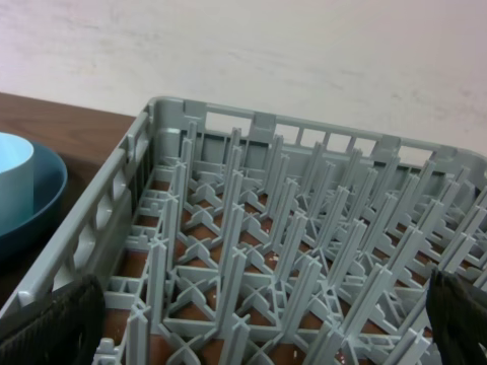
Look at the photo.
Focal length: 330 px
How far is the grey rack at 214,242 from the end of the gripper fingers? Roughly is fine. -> 246 millimeters
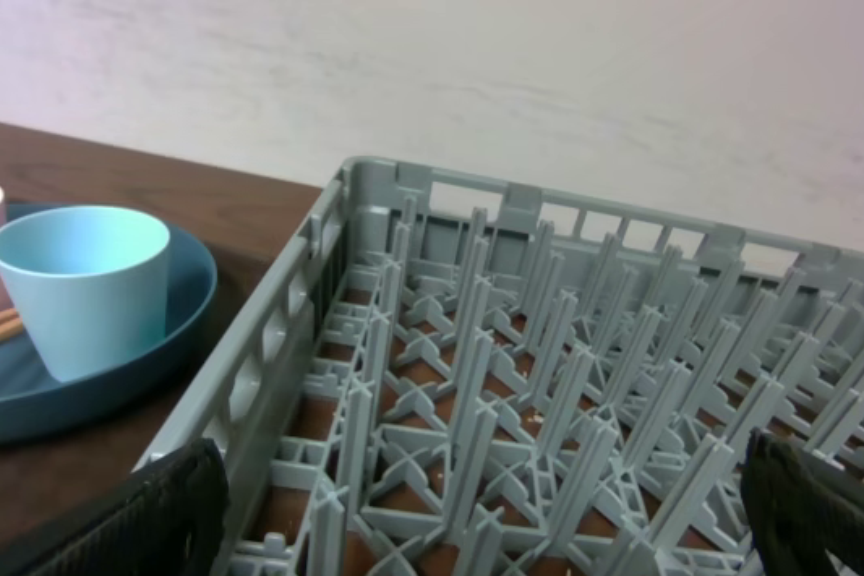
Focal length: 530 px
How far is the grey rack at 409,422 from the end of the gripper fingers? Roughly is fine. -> 228 millimeters
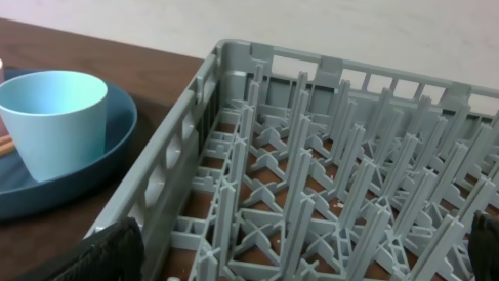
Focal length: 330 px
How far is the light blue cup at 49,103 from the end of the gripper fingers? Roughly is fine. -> 298 millimeters
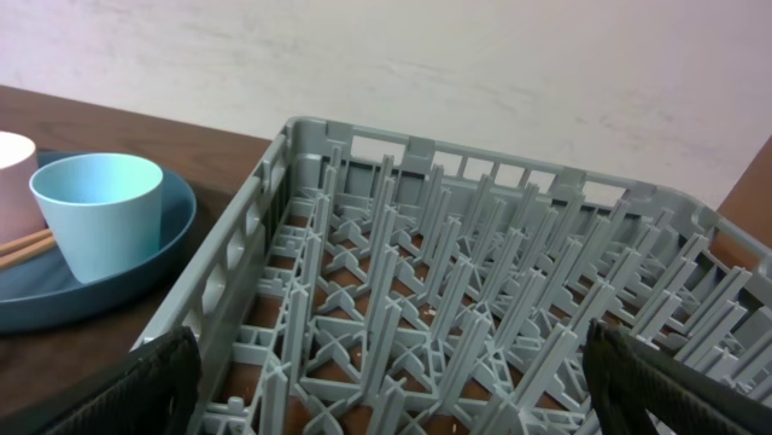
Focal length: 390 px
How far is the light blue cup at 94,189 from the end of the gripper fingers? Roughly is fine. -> 298 millimeters
